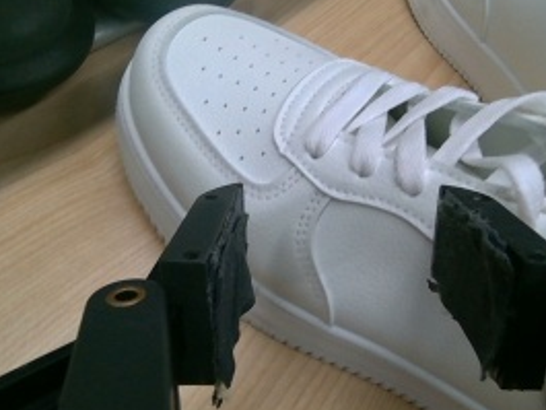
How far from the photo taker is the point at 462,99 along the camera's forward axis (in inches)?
5.68

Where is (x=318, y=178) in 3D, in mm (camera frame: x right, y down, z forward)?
(15, -8, 141)

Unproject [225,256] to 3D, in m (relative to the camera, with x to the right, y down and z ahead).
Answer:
(-0.009, 0.010, 0.086)

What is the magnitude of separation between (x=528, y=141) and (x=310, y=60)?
8.2 cm

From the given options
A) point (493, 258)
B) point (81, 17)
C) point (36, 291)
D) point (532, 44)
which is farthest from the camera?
point (532, 44)

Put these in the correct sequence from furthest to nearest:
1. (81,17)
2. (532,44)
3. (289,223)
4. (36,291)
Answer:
1. (532,44)
2. (81,17)
3. (36,291)
4. (289,223)

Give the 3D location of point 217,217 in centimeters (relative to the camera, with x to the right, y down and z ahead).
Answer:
(-1.1, 0.3, 9.0)

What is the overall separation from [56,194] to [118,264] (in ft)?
0.13

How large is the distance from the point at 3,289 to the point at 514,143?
0.611 ft

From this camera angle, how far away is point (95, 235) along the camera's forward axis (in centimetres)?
18.5

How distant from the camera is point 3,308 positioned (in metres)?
0.17

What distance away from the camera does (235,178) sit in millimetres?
150

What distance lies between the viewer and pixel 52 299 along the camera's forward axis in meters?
0.17

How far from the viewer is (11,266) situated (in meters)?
0.17

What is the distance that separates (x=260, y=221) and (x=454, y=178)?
0.205 feet

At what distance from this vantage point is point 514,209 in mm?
100

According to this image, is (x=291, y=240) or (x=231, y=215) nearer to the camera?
(x=231, y=215)

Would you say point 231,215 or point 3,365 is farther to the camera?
point 3,365

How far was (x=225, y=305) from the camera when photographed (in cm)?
8.4

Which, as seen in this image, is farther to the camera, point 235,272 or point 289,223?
point 289,223

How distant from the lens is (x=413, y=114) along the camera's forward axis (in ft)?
0.47

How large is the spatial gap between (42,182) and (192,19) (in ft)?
0.30

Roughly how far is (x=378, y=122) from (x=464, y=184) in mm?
41
